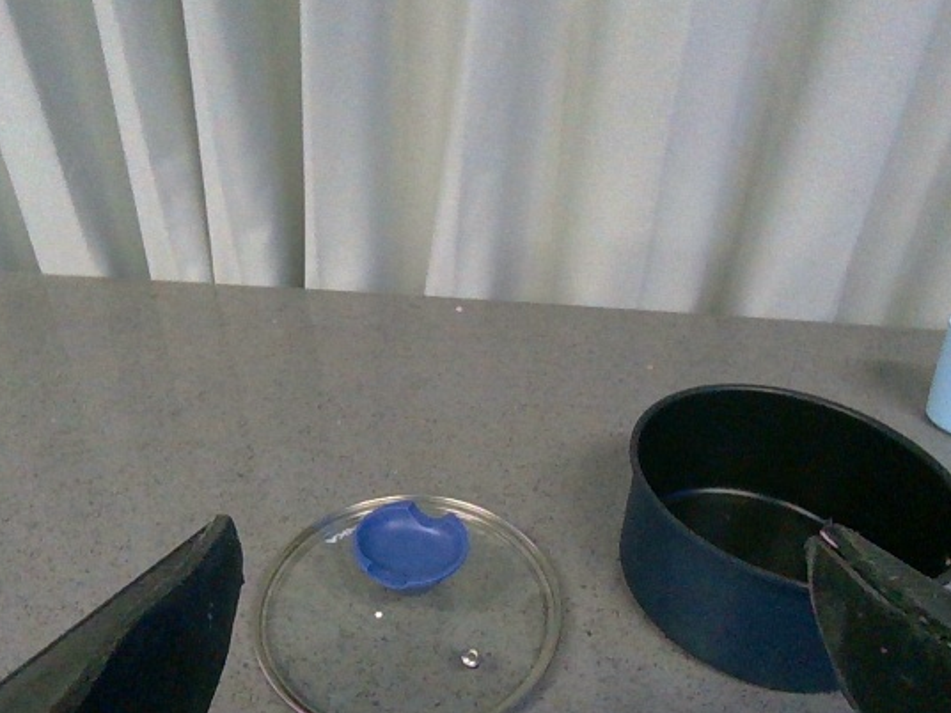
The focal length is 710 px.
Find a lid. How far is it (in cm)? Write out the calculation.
Location: (412, 614)
Endpoints: (252, 621), (563, 621)
Apparent size = 563 - 252 = 311 px
Real size: about 16.8 cm
Depth = focal length * real size / apparent size = 710 * 16.8 / 311 = 38.4 cm
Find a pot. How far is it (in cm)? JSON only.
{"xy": [790, 531], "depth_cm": 44.9}
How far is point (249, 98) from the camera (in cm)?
64.8
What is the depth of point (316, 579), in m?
0.411
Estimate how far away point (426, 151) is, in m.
0.672
